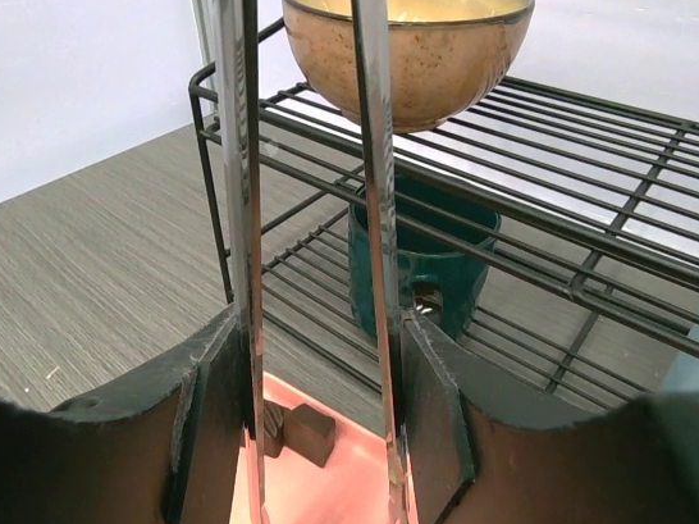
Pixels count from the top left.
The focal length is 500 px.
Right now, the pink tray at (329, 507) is 15 cm from the gripper tips.
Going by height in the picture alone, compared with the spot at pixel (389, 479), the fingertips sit higher.
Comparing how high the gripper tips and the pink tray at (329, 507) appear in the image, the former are higher.
